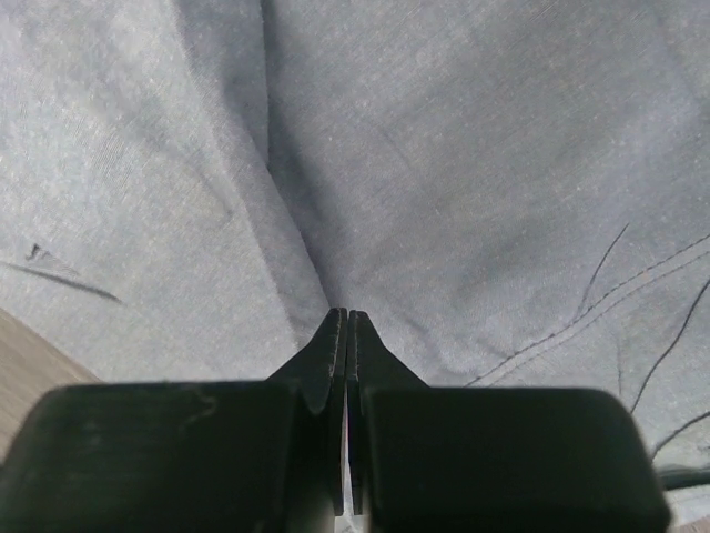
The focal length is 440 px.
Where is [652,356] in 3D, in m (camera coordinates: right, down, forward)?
(0.118, 0.036, 0.171)

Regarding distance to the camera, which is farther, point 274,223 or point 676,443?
point 676,443

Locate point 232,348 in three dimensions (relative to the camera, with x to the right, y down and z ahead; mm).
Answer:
(-56, 37, 196)

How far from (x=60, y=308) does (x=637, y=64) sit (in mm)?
250

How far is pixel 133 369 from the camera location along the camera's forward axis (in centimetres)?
21.5

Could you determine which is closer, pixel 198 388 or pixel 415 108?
pixel 198 388

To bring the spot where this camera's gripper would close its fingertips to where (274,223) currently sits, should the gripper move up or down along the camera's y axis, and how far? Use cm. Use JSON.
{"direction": "up", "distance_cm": 3.4}

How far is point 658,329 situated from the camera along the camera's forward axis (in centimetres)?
16.5

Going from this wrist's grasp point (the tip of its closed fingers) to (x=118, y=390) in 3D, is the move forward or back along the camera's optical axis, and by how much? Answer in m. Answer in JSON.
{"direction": "back", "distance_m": 0.115}

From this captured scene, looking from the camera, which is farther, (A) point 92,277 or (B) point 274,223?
(A) point 92,277

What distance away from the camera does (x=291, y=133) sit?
0.150 m

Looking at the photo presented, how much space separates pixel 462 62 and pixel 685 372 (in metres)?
0.150

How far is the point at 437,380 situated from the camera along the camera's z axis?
18.9 centimetres

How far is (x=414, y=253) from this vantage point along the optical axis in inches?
6.48

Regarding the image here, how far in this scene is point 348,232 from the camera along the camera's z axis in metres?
0.164

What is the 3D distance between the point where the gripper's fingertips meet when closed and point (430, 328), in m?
0.045

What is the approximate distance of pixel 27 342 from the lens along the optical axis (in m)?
0.223

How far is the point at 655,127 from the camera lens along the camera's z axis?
0.136 meters

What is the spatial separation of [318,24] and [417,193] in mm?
63

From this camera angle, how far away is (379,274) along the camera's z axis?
170 mm

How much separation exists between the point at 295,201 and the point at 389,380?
3.74 inches

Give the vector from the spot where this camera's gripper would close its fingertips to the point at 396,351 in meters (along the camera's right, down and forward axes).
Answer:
(0.020, 0.018, 0.036)

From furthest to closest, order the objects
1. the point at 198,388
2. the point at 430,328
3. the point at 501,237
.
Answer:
1. the point at 430,328
2. the point at 501,237
3. the point at 198,388

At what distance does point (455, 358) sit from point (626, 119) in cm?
10.7

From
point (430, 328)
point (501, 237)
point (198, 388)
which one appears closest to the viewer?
point (198, 388)

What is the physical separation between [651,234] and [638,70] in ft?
0.183

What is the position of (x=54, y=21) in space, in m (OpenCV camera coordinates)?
(-0.099, -0.080, 0.141)
